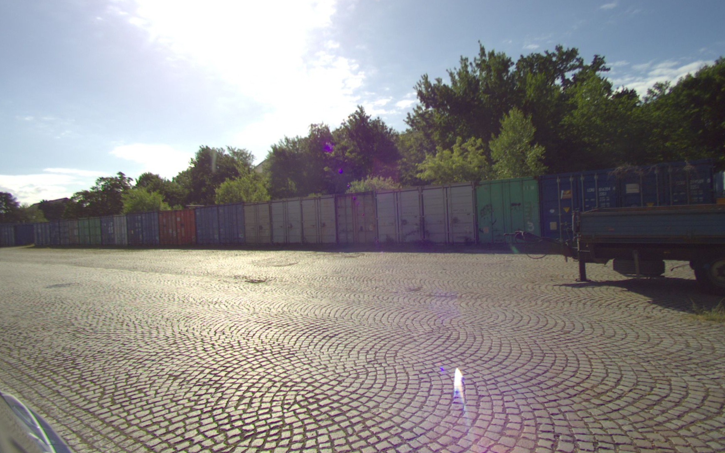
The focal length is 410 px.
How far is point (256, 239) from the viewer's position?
24471 millimetres

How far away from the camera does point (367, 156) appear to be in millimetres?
40416

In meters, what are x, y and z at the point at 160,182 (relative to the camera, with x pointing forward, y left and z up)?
(69.98, 34.20, 7.34)

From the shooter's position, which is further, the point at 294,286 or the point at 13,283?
the point at 13,283

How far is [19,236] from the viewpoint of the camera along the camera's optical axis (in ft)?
170

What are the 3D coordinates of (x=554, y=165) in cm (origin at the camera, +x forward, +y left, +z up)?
(3557, -1672, 516)

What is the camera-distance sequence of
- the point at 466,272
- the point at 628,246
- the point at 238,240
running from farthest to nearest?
the point at 238,240
the point at 466,272
the point at 628,246

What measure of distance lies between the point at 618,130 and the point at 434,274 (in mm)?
28651

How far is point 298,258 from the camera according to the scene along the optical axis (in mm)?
16857

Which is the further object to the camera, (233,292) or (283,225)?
(283,225)

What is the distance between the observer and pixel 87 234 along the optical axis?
3836cm

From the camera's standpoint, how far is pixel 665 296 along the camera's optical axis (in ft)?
21.0

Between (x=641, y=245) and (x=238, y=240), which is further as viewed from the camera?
(x=238, y=240)

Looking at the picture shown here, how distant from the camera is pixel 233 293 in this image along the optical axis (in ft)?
30.1

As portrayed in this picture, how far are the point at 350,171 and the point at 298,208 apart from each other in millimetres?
19228

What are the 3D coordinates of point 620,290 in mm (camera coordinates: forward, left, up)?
(7202, -4528, -1091)

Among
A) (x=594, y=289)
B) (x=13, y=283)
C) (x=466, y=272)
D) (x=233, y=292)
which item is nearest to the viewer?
(x=594, y=289)

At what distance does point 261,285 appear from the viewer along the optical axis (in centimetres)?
1079

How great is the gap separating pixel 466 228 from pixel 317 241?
323 inches

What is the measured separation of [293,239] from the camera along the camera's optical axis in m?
22.6

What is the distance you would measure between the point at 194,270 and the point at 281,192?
36.8 m

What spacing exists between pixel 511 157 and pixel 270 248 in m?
14.2

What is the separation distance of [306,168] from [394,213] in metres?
33.7
